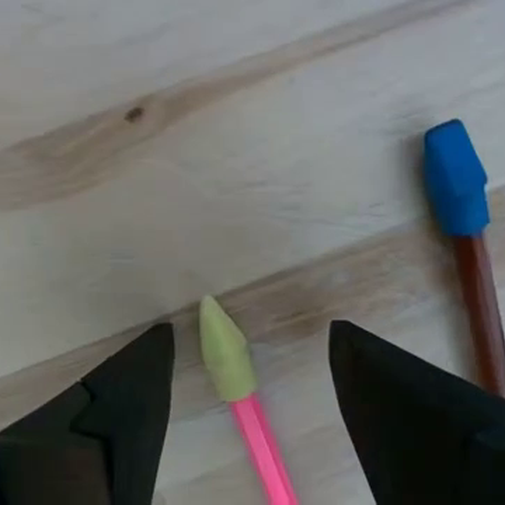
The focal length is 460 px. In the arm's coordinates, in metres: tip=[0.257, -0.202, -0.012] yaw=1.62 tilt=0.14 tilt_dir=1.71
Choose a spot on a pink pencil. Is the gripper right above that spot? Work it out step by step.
Pink pencil: pixel (240, 393)
Spot straight below the gripper: (246, 337)
Offset right in the image ≈ -0.002 m
Offset up in the image ≈ -0.013 m
Image right, in the arm's axes = (cos(yaw), sin(yaw)) = (cos(1.62), sin(1.62)) = (-0.049, 0.999)
Image up, in the arm's axes = (-sin(yaw), cos(yaw)) = (-0.999, -0.049)
Move = offset right × image right + offset up × image up = -0.002 × (-0.049, 0.999) + (-0.013) × (-0.999, -0.049) = (0.013, -0.001) m
New position = tip + move = (0.257, -0.202) + (0.013, -0.001) = (0.270, -0.203) m
Distance to move = √(0.013² + (-0.001)²) = 0.013 m
Lined up (within 0.02 m)? 0.013 < 0.02, so yes
